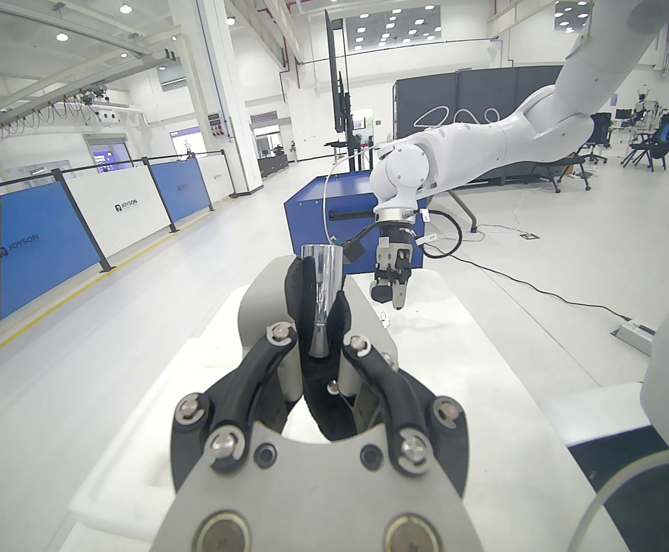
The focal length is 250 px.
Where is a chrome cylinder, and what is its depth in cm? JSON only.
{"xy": [328, 257], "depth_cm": 11.4}
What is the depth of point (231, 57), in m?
4.605
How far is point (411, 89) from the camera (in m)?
3.370
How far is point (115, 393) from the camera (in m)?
1.246
